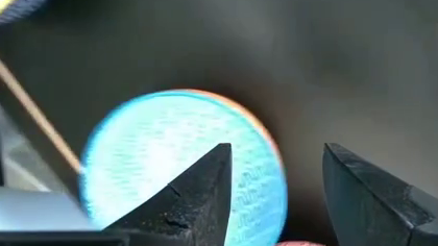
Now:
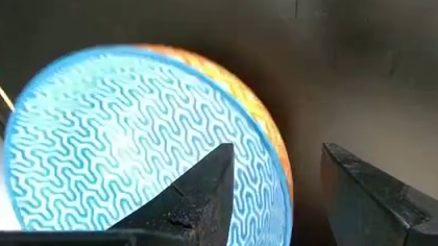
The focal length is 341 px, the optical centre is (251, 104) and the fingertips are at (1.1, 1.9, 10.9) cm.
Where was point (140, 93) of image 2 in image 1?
[168, 125]
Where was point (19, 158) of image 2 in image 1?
[87, 183]
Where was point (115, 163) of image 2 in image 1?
[150, 179]
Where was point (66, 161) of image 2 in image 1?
[117, 182]
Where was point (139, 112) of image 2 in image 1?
[168, 139]
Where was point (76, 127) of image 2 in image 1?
[124, 158]
